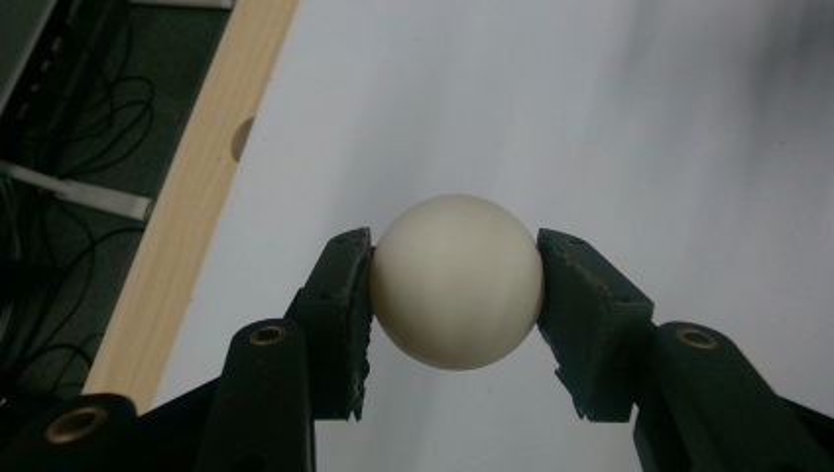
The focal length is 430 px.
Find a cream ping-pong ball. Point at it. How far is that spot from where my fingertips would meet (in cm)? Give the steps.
Where the fingertips would meet: pixel (455, 260), depth ≈ 11.2 cm
Cream ping-pong ball: pixel (455, 266), depth ≈ 7.6 cm
Ahead = object depth − fingertip depth = 7.6 − 11.2 = -3.6 cm
Right of the fingertips ≈ -0.3 cm
Down from the fingertips ≈ -0.1 cm
Total distance = √(ahead² + right² + down²) = √((-3.6)² + (-0.3)² + (-0.1)²) = 3.6 cm
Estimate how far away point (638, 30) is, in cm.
29.7
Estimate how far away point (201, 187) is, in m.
0.394
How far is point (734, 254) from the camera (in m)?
0.246
